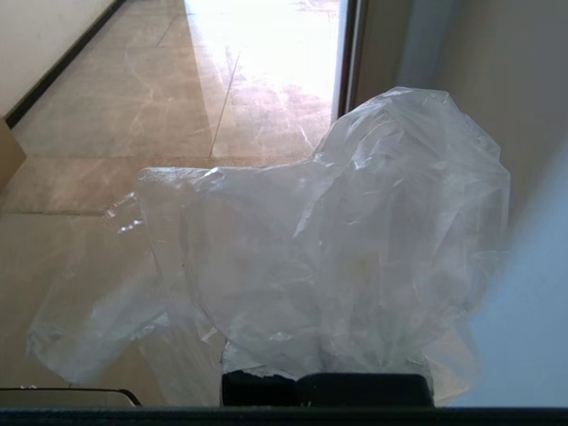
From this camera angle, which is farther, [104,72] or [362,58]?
[104,72]

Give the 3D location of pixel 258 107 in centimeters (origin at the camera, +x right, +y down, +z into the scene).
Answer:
(-9.4, -38.5, 140.0)

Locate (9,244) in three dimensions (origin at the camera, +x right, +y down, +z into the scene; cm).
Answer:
(-72.8, 8.2, 98.1)

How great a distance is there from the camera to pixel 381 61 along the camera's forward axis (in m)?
0.704

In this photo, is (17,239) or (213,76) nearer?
(17,239)

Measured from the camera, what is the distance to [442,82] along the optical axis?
65.9 cm

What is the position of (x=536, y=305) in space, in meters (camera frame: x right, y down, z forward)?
(0.267, 0.098, 0.412)

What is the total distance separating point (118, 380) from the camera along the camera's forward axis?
29.27 inches

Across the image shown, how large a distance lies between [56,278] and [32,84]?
971mm

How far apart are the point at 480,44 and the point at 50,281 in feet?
3.254

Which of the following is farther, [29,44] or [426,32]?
[29,44]

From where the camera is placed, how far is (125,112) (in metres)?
1.401

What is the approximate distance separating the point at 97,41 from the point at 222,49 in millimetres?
656

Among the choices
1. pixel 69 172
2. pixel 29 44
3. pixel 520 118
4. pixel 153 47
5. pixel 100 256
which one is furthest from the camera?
pixel 153 47

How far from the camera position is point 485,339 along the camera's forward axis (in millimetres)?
516

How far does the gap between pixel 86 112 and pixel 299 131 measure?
804 millimetres

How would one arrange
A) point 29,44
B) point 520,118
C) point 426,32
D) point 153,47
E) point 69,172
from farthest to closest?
1. point 153,47
2. point 29,44
3. point 69,172
4. point 426,32
5. point 520,118

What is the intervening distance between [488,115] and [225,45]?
59.55 inches

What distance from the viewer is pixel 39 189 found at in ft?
3.679

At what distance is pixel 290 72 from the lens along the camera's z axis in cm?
157.9

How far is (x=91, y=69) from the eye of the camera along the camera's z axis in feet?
5.414

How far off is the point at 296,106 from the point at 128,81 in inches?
28.39

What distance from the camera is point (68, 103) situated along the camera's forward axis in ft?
4.782
